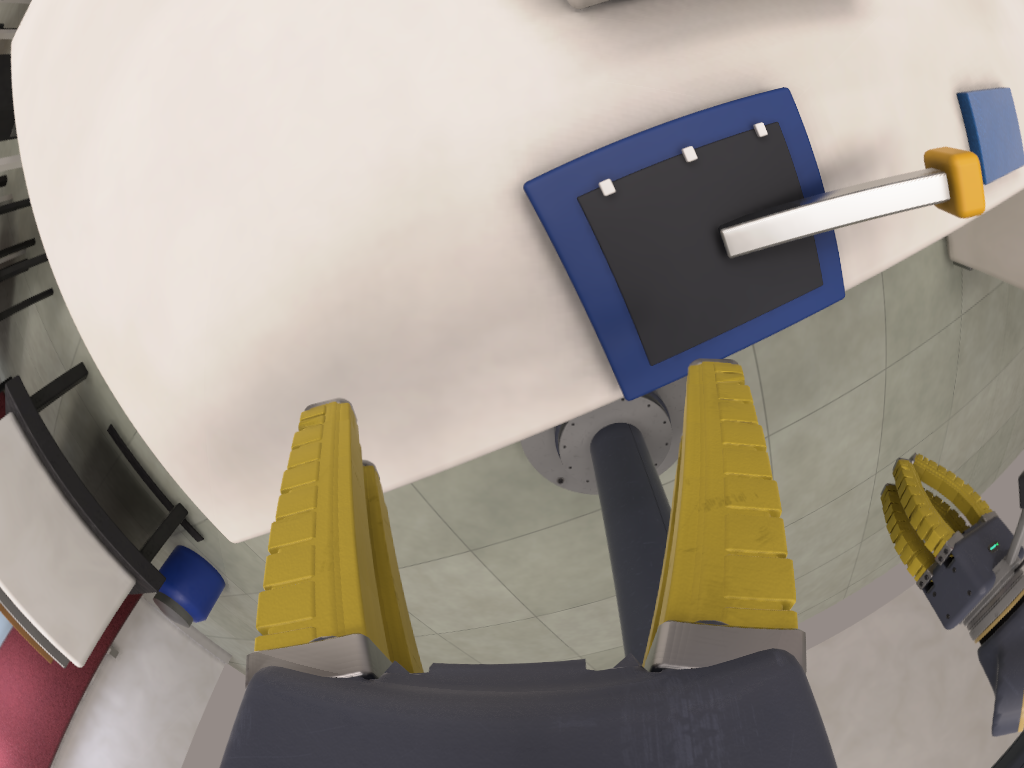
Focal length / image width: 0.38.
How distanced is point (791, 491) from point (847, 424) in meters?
0.358

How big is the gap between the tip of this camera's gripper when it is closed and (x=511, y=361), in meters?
0.085

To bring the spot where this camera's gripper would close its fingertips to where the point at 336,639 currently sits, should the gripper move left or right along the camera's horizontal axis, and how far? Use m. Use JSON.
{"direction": "left", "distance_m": 0.033}

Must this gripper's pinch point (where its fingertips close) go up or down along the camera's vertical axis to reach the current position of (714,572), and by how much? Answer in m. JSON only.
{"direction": "down", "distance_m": 0.016}

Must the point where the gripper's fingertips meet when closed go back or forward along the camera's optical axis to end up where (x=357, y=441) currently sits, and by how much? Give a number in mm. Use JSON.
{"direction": "back", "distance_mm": 20}

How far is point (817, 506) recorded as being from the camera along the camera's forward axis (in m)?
1.319

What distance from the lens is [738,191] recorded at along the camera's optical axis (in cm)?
15.5

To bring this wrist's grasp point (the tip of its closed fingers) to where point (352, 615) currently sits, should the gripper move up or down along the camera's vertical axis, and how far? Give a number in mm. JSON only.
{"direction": "down", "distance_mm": 26}

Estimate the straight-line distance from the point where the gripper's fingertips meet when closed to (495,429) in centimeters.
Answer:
10.3

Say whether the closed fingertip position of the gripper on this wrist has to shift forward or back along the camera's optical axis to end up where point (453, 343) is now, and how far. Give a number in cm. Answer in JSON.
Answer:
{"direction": "forward", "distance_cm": 7.6}

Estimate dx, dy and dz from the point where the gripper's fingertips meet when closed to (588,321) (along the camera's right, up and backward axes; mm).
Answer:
(39, 51, -66)

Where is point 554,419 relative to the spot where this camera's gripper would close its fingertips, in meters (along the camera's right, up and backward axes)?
(0.023, -0.005, -0.096)

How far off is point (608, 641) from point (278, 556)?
231.2 centimetres

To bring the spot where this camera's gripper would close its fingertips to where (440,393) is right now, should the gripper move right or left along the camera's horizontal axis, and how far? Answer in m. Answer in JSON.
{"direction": "left", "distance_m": 0.047}

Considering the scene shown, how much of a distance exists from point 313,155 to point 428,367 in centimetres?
14.4

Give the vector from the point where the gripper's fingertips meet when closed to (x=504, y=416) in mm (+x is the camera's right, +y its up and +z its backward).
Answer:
(-8, -4, -96)

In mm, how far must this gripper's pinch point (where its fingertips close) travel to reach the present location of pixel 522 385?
87

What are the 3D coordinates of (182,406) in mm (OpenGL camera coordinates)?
(-287, -20, -256)

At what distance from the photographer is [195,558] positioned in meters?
1.726

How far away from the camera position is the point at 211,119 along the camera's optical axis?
0.155 meters
